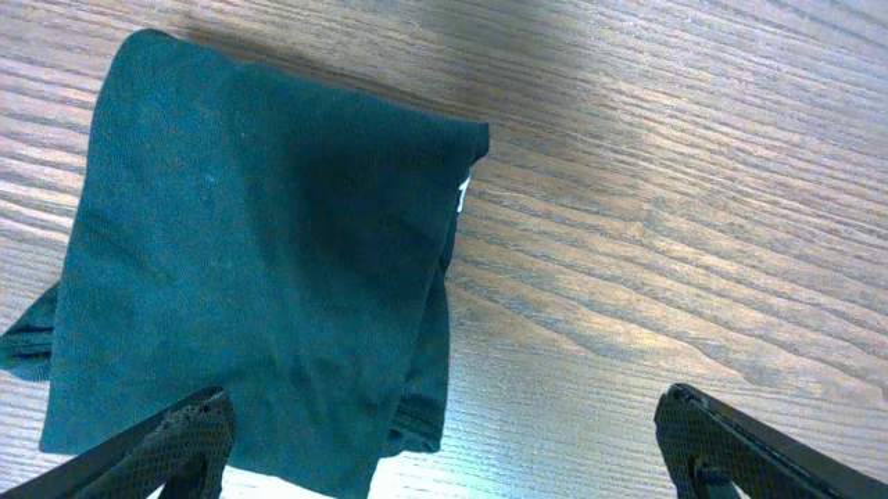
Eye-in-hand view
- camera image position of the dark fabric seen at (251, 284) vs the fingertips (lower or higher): higher
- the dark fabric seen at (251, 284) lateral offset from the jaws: left 8 cm
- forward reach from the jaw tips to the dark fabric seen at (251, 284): 8 cm
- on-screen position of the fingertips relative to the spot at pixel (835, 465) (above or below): above
